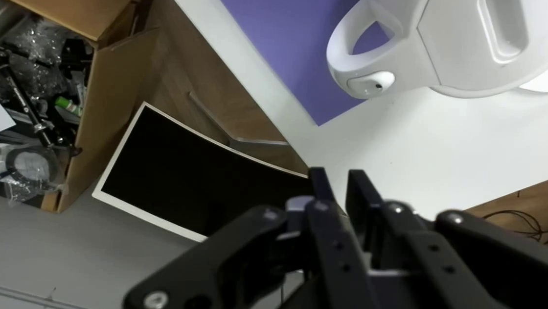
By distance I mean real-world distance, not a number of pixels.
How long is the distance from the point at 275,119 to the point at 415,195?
0.914 ft

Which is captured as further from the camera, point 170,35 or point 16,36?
point 170,35

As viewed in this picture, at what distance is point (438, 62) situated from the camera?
0.833 ft

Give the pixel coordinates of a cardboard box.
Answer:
(109, 107)

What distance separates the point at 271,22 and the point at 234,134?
3.259 feet

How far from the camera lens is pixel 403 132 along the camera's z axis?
1.710ft

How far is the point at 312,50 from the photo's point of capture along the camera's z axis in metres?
0.439

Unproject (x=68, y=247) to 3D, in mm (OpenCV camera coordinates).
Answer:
(-532, 241, 930)

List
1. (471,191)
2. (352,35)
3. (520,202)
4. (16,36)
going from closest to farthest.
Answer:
(352,35) < (471,191) < (16,36) < (520,202)

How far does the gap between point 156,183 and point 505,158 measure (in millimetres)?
832

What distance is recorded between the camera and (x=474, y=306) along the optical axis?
0.074m

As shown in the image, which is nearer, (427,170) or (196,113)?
(427,170)

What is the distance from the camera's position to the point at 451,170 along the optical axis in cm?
56.7

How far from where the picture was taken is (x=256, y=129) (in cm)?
139.0

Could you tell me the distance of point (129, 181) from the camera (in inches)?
37.80

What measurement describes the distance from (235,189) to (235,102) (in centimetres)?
33.3

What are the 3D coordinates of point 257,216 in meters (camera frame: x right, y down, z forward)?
(-0.005, 0.020, 0.118)

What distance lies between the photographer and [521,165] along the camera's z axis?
55.6 centimetres
